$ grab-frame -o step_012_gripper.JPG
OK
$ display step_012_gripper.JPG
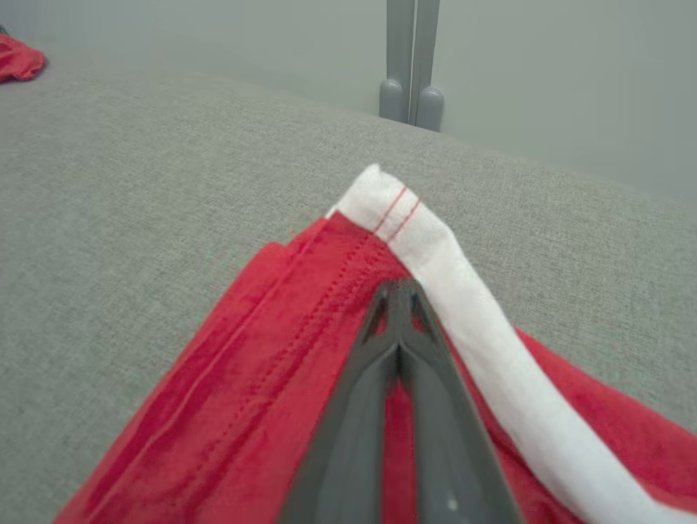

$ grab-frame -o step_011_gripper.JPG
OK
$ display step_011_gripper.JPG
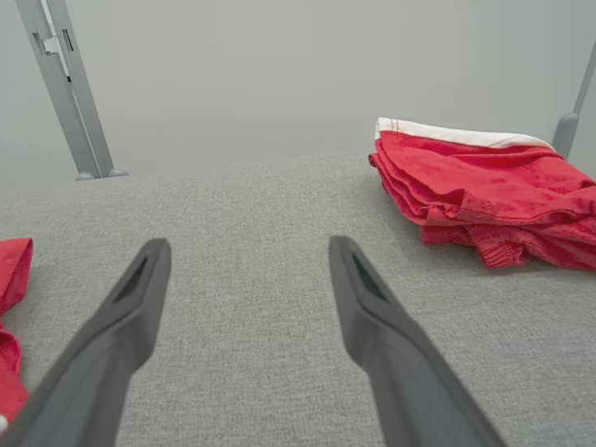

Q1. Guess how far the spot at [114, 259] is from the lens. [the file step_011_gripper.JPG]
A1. About 11 inches.

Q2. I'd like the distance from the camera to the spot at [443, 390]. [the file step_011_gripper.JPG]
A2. About 3 inches.

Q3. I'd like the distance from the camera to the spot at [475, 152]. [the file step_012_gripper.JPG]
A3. About 10 inches.

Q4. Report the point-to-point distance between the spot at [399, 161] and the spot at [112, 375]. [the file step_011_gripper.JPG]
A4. About 12 inches.

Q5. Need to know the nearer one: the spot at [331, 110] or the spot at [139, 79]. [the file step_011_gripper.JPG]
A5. The spot at [139, 79].

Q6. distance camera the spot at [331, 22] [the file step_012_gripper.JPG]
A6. About 21 inches.

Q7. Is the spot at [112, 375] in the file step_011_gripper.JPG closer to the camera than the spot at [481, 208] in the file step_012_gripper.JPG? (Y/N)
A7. Y.

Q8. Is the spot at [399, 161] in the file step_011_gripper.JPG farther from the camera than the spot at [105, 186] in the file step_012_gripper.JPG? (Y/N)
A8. Y.

